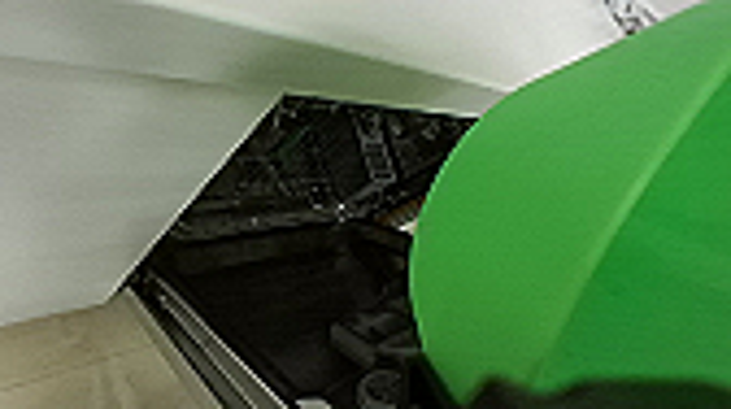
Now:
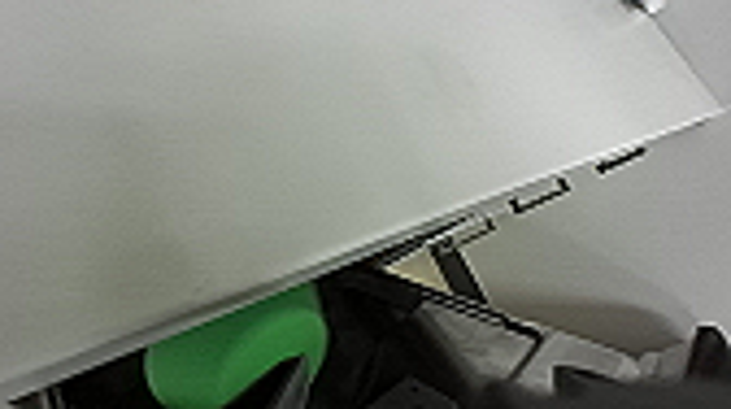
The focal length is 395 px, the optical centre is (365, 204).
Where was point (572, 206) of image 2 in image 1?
hidden
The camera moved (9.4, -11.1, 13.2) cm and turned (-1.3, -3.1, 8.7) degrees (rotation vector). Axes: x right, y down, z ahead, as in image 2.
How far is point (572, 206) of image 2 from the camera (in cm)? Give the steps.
Same point in image 1: hidden, so can't triangulate
Depth: about 88.9 cm
